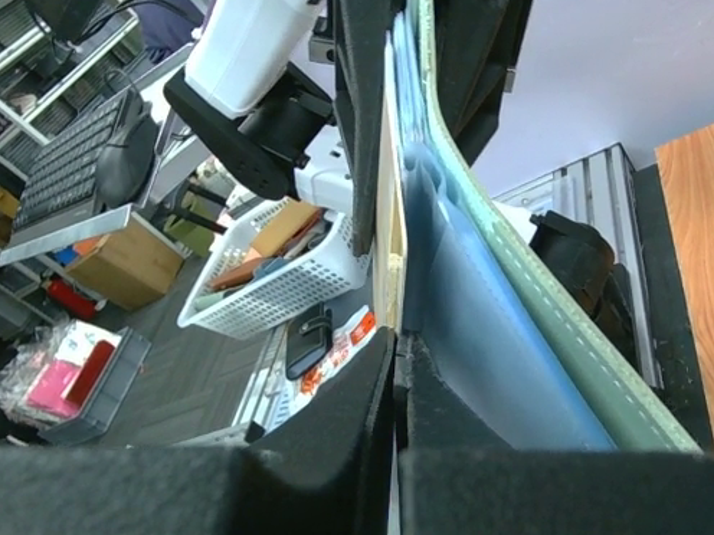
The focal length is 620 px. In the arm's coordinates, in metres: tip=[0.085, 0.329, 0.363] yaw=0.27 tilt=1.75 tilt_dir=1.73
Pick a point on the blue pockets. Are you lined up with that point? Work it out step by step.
Blue pockets: pixel (491, 331)
Spot straight below the gripper: below the image
Gap right in the image ≈ 0.030 m
Gap up in the image ≈ -0.023 m, after correcting for the viewing angle (in raw pixels, the point is above the landing spot)
Image right, in the arm's axes = (cos(yaw), sin(yaw)) = (cos(0.27), sin(0.27)) = (0.964, 0.267)
Image up, in the arm's axes = (-sin(yaw), cos(yaw)) = (-0.267, 0.964)
Move = gap right × image right + gap up × image up = 0.030 × (0.964, 0.267) + (-0.023) × (-0.267, 0.964) = (0.035, -0.014) m
Goal = tip + move = (0.085, 0.329) + (0.035, -0.014) = (0.120, 0.315) m
Distance to move = √(0.035² + (-0.014)²) = 0.038 m
Lined up (within 0.02 m)? 0.038 ≥ 0.02, so no
